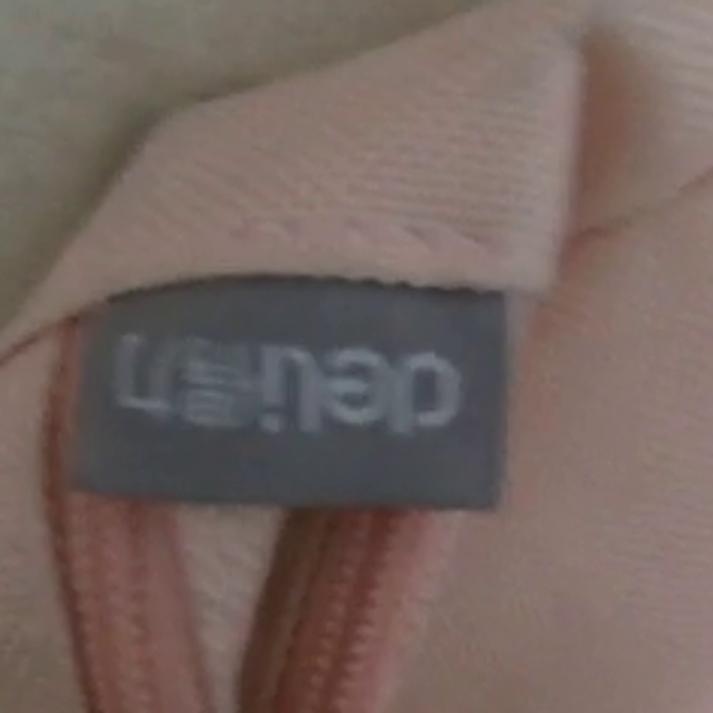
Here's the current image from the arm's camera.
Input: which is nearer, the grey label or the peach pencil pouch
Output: the grey label
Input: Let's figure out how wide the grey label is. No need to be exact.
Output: 13 millimetres
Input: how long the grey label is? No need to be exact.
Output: 25 millimetres
